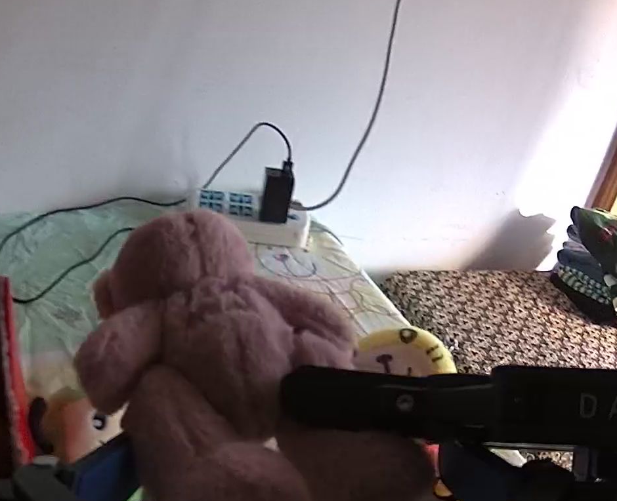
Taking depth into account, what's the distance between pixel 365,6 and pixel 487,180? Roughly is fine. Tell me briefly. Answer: Around 48 centimeters, point to point.
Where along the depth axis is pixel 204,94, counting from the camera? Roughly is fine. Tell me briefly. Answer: Around 65 centimeters.
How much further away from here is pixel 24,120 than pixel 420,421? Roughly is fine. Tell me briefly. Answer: It's 42 centimeters farther away.
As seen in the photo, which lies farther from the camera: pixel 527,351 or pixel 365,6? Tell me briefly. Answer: That's pixel 527,351.
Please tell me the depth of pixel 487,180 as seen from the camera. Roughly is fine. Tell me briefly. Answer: Somewhere near 99 centimeters.
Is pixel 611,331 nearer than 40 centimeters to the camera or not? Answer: no
